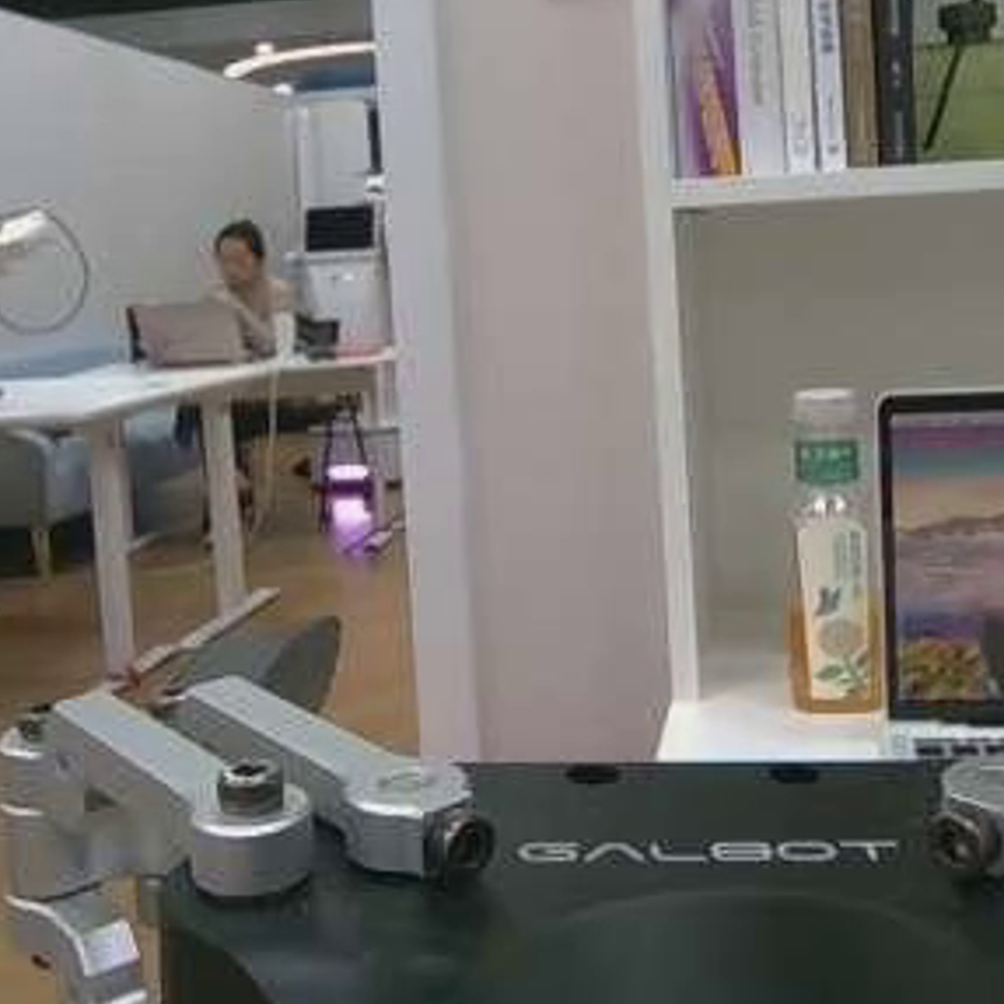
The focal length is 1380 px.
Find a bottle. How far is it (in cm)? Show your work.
Location: (830, 557)
Edge pixels: (836, 390), (836, 711)
Span in pixels = 711 − 390 = 321 px
Physical span ≈ 20.3 cm
Distance = focal length × physical span / span in pixels = 1380 × 20.3 / 321 = 87.3 cm
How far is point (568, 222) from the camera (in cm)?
113.9
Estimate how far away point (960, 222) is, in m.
1.09
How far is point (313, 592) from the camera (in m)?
4.20
